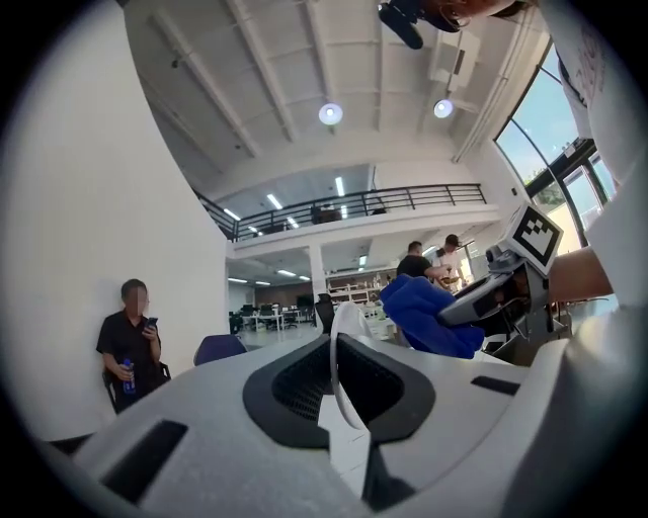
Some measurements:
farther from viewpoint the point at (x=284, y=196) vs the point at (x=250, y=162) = the point at (x=284, y=196)
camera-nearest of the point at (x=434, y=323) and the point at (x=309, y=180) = the point at (x=434, y=323)
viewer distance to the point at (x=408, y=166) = 4.2 m
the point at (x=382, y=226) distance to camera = 3.5 m
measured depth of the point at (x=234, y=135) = 3.6 m
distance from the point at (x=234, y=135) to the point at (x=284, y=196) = 3.0 m
